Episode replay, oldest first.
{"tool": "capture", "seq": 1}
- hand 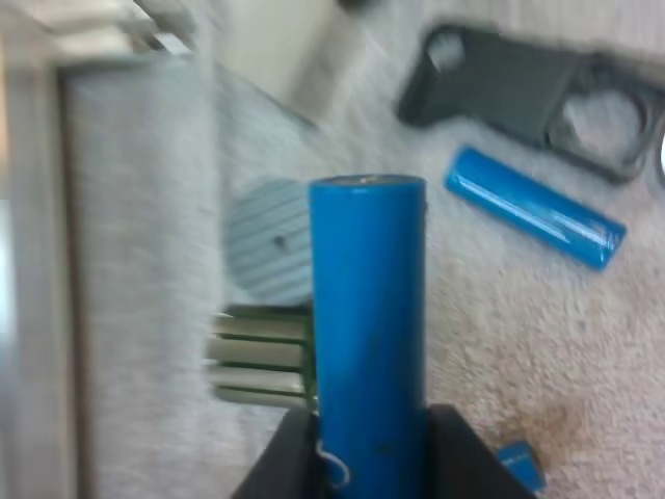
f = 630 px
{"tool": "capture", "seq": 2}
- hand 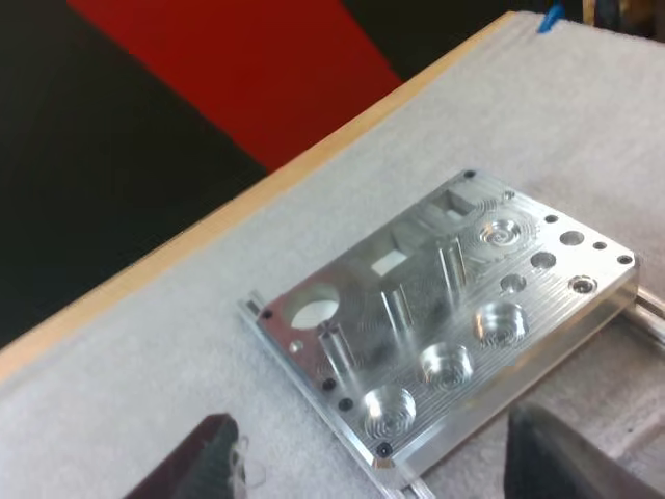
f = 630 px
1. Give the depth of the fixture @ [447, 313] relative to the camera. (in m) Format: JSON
{"estimate_m": 0.456}
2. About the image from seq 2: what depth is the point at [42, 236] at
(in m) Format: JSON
{"estimate_m": 0.925}
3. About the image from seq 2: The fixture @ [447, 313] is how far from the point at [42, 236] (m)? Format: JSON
{"estimate_m": 0.698}
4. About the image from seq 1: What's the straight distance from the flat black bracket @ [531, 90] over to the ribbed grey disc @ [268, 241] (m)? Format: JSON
{"estimate_m": 0.108}
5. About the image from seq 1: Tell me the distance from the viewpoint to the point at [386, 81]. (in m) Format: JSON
{"estimate_m": 0.250}
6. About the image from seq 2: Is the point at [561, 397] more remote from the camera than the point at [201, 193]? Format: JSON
{"estimate": false}
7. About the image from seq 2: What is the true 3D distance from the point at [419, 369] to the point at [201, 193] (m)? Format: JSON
{"estimate_m": 0.710}
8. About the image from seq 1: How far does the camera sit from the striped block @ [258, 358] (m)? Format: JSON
{"estimate_m": 0.232}
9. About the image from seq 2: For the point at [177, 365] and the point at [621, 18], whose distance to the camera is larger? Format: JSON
{"estimate": "point at [621, 18]"}
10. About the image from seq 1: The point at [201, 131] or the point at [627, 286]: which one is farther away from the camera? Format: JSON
{"estimate": "point at [201, 131]"}
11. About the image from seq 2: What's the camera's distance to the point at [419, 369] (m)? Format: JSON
{"estimate_m": 0.431}
